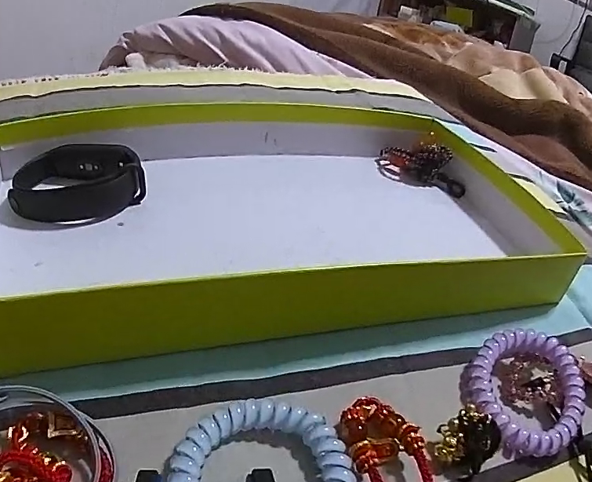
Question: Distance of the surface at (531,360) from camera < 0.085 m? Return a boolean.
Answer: false

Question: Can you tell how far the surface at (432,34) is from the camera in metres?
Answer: approximately 1.005 m

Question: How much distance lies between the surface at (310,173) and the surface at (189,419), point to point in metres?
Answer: approximately 0.177 m

